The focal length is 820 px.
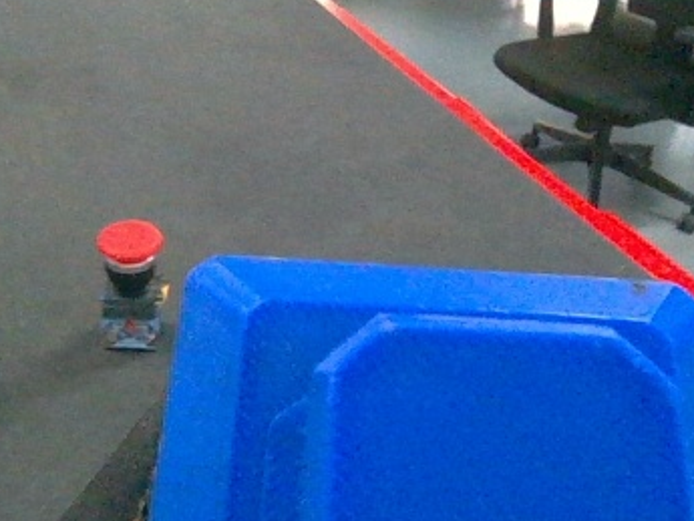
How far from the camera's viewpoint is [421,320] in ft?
0.213

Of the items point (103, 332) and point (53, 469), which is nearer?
point (53, 469)

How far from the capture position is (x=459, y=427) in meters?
0.064

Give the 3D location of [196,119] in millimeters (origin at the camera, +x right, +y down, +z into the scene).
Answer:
(-155, -145, 826)

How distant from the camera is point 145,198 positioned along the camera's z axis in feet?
2.239

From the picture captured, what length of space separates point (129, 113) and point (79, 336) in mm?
369

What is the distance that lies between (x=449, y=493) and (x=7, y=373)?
18.66 inches

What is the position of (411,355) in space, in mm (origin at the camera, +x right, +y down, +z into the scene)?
(5, 7, 64)

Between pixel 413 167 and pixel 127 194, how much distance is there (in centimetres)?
27.1

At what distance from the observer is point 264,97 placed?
2.933 ft

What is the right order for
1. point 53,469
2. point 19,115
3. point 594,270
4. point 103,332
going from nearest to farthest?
1. point 53,469
2. point 103,332
3. point 594,270
4. point 19,115

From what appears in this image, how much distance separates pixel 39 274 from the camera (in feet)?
1.876

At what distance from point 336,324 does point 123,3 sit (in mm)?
1162

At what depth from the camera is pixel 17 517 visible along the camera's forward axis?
1.329 feet

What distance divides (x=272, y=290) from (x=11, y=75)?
0.909 meters

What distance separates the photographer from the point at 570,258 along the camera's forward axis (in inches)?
26.67

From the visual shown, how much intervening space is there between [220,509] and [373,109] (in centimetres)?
85.5

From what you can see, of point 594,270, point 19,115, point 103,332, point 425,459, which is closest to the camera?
point 425,459

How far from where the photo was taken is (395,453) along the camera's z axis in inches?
2.45

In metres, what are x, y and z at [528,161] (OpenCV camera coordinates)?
(0.183, -0.101, 0.828)

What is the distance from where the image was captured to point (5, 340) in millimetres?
508

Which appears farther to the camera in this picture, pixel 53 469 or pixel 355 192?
pixel 355 192

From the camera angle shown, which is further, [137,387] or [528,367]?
[137,387]
